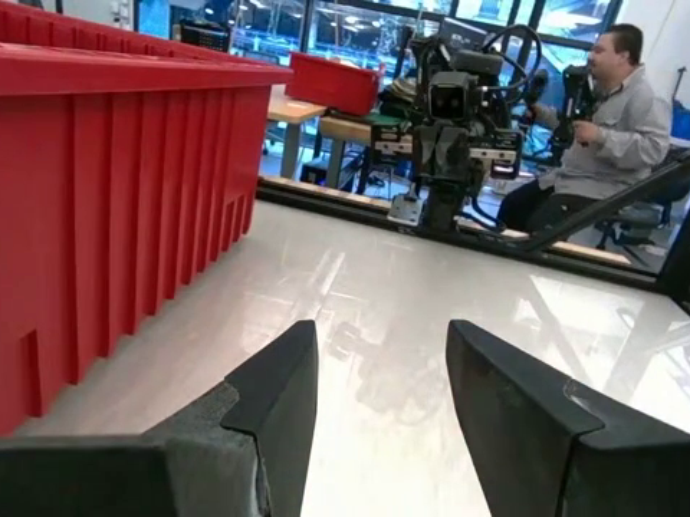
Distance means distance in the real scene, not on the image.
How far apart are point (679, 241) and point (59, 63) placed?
80.5 cm

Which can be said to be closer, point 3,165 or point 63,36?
point 3,165

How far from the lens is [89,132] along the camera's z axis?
0.242 meters

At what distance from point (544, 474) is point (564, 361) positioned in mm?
469

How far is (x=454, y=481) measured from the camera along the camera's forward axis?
0.308m

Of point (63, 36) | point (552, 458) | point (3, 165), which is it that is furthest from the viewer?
point (63, 36)

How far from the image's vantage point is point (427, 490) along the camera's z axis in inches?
11.72

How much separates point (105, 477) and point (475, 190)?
73.0 cm

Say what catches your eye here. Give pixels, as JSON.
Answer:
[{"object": "seated person", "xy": [608, 122]}]

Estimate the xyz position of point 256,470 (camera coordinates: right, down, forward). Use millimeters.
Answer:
(-11, 27, 58)

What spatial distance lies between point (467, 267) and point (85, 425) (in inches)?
21.23

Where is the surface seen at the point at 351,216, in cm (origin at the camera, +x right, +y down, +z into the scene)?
(1.1, -7.2, 80.1)

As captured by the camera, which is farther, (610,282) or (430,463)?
(610,282)

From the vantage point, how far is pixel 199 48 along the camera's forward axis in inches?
22.40

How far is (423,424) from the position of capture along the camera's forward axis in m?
0.355

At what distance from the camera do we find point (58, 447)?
3.5cm

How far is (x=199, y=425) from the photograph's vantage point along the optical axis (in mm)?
60

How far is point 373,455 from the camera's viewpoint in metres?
0.316
